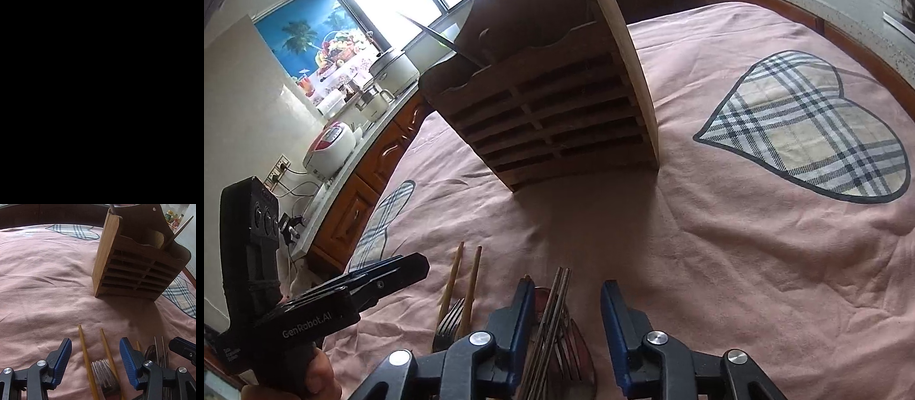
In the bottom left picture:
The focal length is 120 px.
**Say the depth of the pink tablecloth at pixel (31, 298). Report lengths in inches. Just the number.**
6.9

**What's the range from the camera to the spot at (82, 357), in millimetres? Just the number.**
145

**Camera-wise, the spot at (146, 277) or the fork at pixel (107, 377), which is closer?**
fork at pixel (107, 377)

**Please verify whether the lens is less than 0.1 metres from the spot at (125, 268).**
no

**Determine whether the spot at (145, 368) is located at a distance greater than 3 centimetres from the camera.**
yes

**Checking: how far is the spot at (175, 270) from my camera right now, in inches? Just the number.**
7.2

